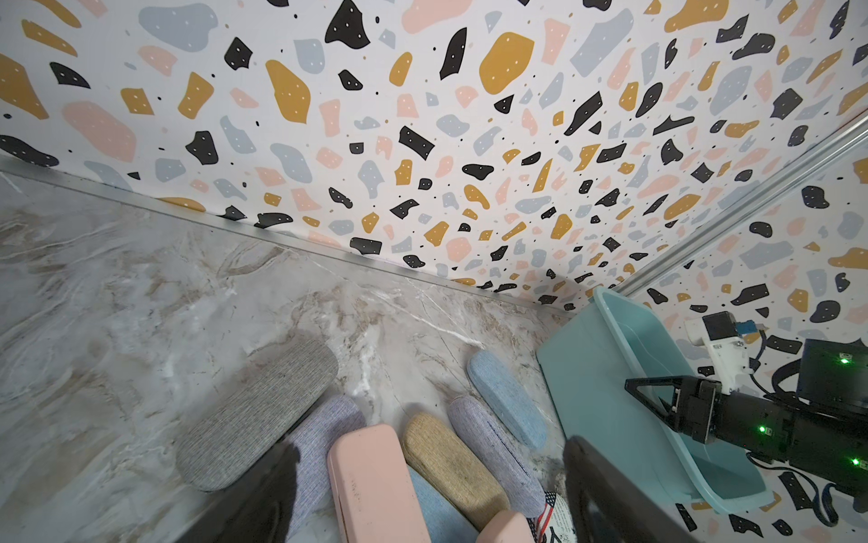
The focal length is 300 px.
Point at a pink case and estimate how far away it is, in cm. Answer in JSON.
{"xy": [370, 484], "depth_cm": 27.6}
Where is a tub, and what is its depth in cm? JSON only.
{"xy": [591, 376], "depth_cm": 49.0}
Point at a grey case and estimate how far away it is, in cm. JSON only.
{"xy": [258, 413], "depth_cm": 28.1}
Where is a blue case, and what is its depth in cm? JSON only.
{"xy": [507, 400], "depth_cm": 45.8}
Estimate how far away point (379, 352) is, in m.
0.428
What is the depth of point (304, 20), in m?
0.293
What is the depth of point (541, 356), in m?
0.597
